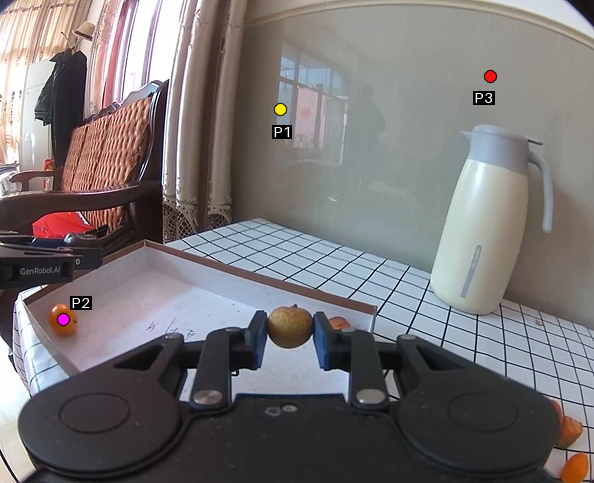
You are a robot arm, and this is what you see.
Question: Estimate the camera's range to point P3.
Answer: 322 mm

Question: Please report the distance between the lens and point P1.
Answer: 600 mm

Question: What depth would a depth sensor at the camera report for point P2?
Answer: 213 mm

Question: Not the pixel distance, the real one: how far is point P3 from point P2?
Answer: 724 mm

